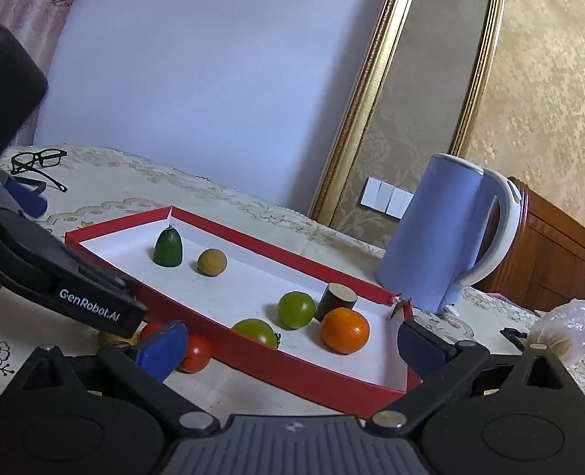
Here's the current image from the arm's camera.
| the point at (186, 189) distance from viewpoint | 65.3 centimetres. |
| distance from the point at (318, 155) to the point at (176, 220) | 73.8 centimetres. |
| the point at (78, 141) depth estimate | 104.7 centimetres. |
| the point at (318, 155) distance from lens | 106.2 centimetres. |
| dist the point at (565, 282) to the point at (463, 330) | 101.8 centimetres. |
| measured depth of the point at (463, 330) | 42.4 centimetres. |
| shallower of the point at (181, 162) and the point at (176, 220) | The point at (176, 220). |
